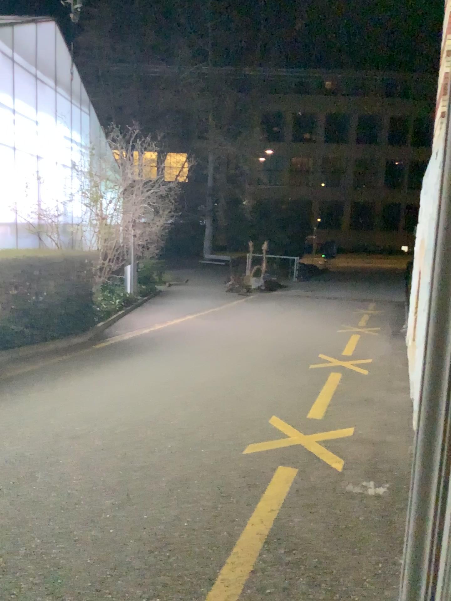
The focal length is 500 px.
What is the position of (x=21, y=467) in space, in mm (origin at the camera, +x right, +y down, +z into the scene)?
(-1517, 1293, 3713)

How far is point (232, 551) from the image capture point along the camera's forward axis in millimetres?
2779

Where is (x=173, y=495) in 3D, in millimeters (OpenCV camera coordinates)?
(-343, 1364, 3369)

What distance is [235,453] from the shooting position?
4.07 meters

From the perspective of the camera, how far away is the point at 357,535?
2930 mm

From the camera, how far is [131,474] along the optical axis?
3.65 metres

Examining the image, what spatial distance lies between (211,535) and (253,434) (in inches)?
61.5

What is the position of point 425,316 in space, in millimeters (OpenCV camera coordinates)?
(362, 42, 899)

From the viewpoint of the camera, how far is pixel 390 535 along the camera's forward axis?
296 cm

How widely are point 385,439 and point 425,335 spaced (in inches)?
149

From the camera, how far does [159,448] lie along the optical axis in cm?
412

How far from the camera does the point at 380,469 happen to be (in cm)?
379

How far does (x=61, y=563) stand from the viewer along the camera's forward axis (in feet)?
8.67

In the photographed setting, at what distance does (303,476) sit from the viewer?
3.66 metres

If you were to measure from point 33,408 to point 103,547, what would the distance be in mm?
2499
